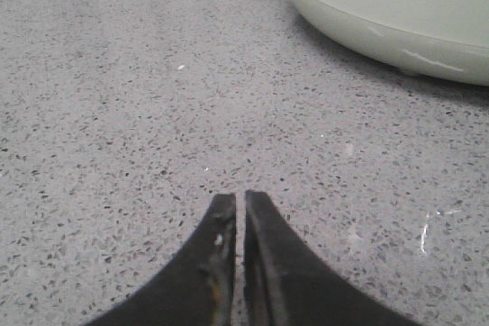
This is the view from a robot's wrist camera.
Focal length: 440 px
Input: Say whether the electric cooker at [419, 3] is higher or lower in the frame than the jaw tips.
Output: In the frame, the electric cooker at [419, 3] appears higher than the jaw tips.
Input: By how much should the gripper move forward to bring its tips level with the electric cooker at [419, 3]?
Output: 13.0 cm forward.
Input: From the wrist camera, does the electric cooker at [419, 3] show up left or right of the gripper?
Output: Pretty sure it's right.
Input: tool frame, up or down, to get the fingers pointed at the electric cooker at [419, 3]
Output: You'd move up.
